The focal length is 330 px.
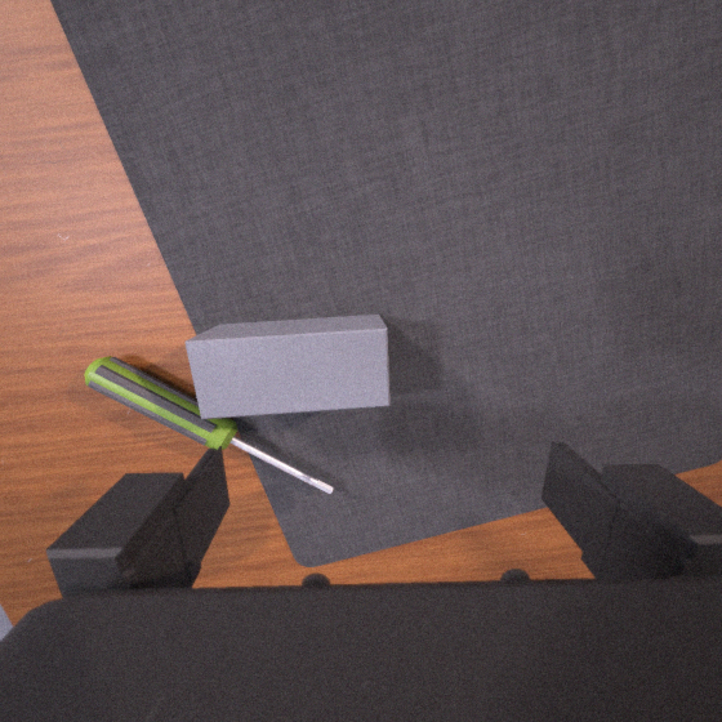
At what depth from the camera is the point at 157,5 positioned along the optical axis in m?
0.129

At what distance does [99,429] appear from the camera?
0.179 metres

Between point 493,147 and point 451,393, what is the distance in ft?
0.386

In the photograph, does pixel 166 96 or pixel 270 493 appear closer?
pixel 166 96

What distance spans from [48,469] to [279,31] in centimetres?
24.4

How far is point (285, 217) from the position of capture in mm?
152

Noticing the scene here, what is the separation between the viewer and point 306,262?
0.158m

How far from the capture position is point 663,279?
0.549ft

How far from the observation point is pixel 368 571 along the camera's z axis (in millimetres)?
215

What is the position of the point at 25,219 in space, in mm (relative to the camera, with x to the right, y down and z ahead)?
(-151, -63, 149)

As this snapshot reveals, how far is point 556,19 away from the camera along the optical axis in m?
0.135

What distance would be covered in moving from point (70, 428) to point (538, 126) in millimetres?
274

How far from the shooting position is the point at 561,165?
0.151m

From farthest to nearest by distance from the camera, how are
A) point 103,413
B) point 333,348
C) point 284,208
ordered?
point 103,413 → point 284,208 → point 333,348

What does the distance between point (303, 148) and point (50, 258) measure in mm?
127

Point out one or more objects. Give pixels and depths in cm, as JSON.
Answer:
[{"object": "block", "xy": [290, 366], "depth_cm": 13.2}, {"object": "screwdriver", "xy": [175, 410], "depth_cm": 15.9}]

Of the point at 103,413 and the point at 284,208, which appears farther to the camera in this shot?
the point at 103,413

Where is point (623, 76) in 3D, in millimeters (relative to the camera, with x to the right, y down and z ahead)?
(112, -121, 142)
